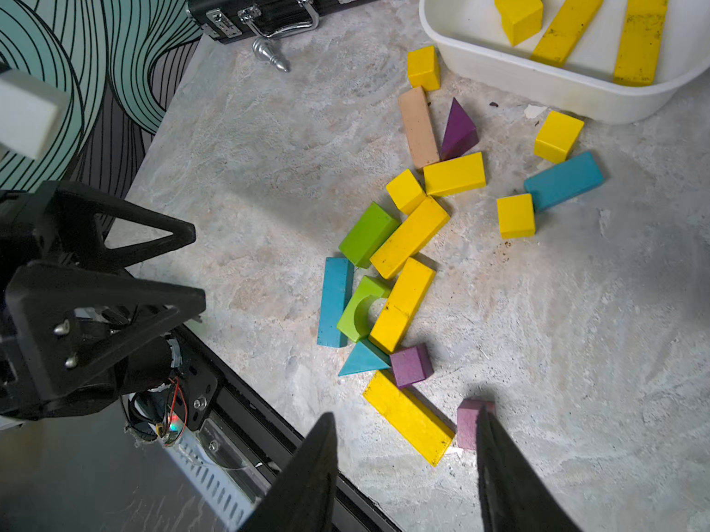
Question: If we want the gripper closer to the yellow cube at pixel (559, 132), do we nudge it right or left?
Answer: right

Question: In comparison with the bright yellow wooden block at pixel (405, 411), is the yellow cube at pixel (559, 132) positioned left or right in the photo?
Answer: right

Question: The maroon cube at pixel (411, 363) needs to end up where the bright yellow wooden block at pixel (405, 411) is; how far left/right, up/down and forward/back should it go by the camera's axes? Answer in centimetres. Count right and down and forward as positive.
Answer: -0.5, +4.4, +0.7

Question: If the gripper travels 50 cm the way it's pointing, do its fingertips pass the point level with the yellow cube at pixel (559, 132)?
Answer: Yep

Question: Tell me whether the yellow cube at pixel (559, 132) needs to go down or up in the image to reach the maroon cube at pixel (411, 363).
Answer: down

